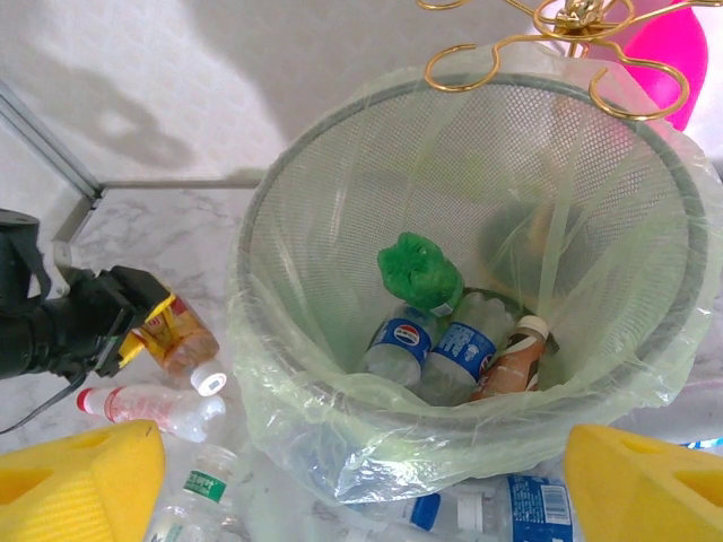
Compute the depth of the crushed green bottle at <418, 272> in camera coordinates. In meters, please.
0.396
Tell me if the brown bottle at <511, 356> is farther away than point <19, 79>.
no
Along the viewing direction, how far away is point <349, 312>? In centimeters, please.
42.7
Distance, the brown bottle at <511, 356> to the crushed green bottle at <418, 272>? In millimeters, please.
139
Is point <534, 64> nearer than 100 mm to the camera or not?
no
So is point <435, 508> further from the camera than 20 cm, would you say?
yes
